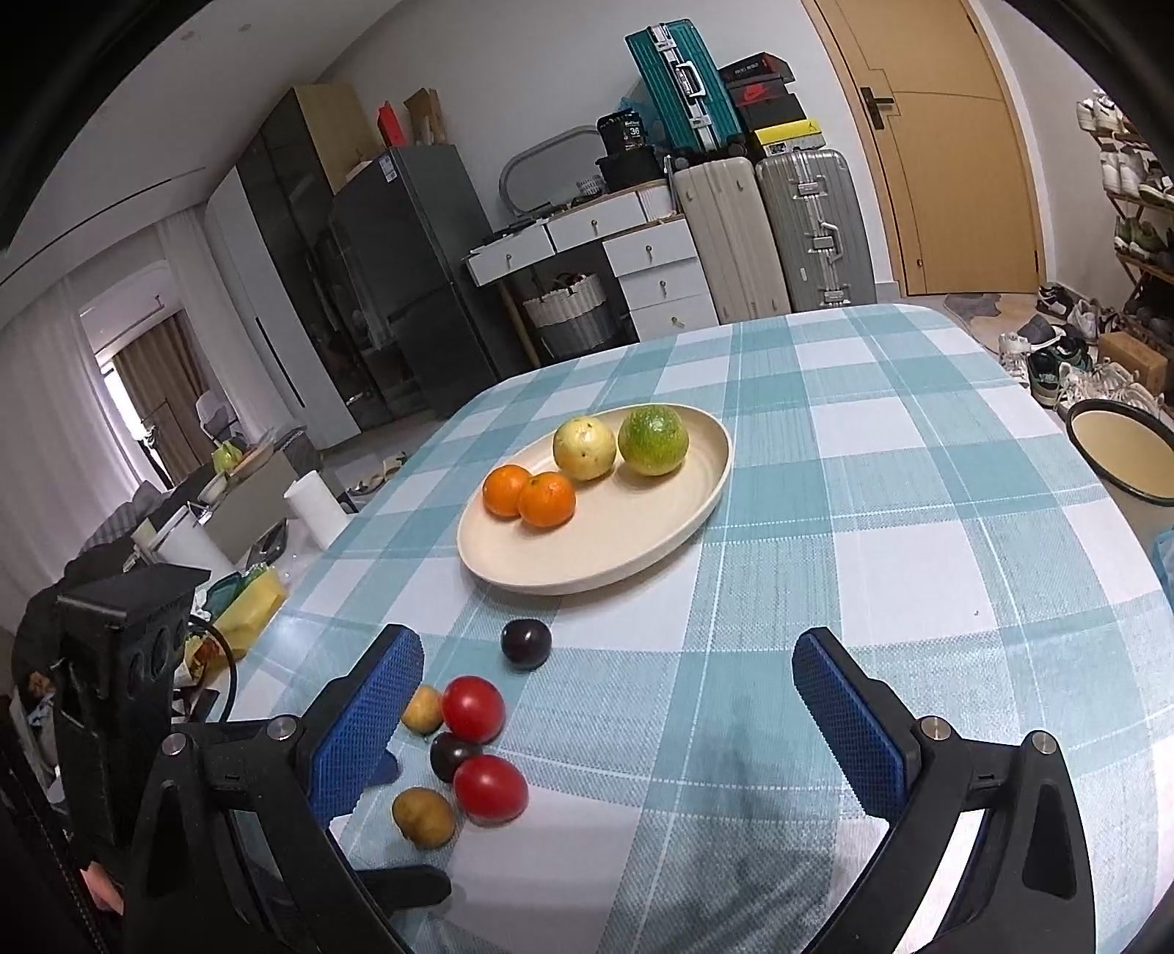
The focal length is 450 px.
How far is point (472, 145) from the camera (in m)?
1.698
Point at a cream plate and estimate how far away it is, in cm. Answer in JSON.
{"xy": [629, 521], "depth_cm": 28.8}
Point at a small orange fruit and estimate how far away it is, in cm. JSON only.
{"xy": [548, 494], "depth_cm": 29.4}
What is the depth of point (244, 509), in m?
0.957
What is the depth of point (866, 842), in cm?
10.2
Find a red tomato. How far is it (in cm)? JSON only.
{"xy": [491, 789], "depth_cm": 14.3}
